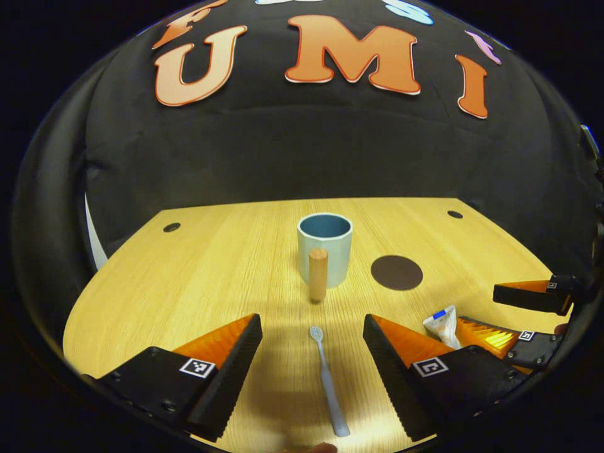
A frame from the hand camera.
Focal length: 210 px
> More than 10 in between the camera and the point at (394, 167)?
yes
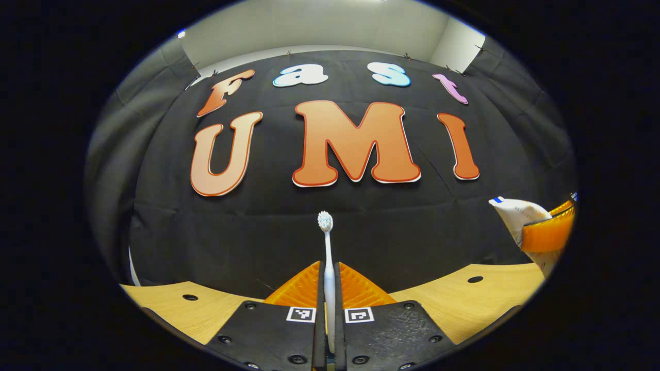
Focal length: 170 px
> More than 4.6 in between the camera and the point at (256, 303)?
no
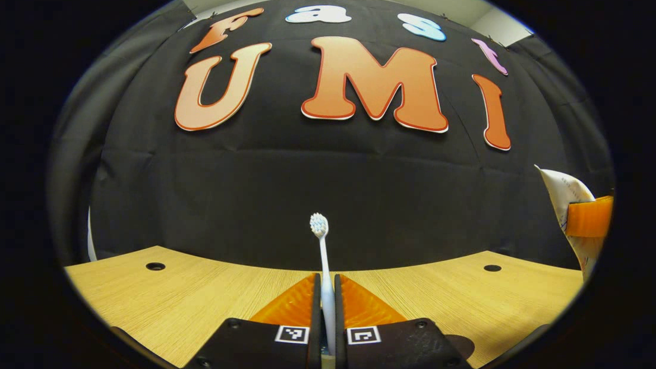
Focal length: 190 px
> More than 14 in between the camera and the point at (476, 181)?
yes
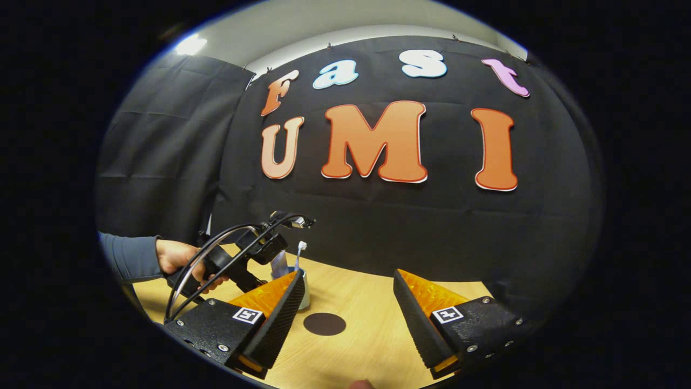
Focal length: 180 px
> More than 15 in between the camera and the point at (305, 122)?
yes
